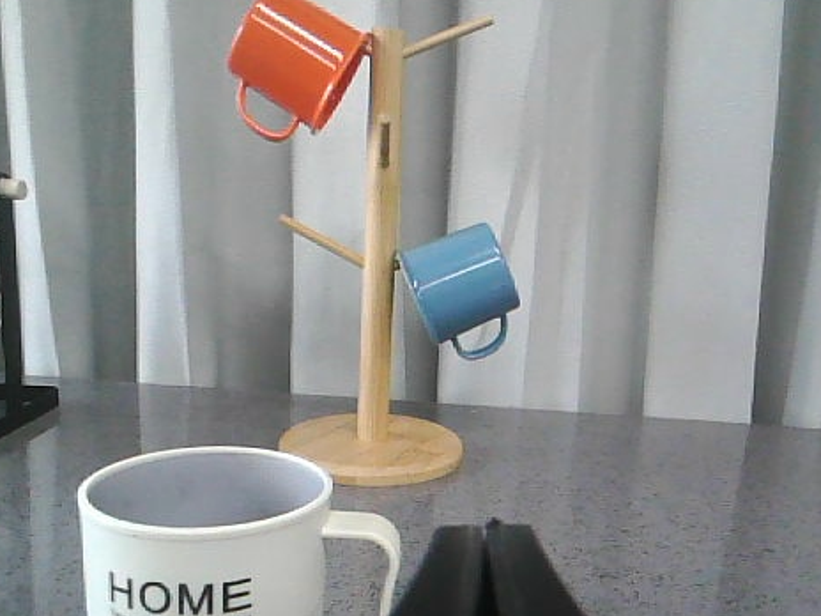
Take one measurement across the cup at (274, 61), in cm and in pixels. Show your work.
Physical size ≈ 7.2 cm
Opposite edges: (234, 38), (338, 98)
Size in the image = sqrt((338 - 234)^2 + (98 - 38)^2) = 120 px
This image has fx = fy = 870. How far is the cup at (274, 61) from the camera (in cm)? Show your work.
Depth = focal length * physical size / size in the image = 870 * 7.2 / 120 = 52.2 cm
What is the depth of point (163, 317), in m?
0.782
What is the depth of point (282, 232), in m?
0.773
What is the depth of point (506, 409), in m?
0.775
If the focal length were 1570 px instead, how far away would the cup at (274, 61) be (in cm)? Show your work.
Depth = focal length * physical size / size in the image = 1570 * 7.2 / 120 = 94.2 cm
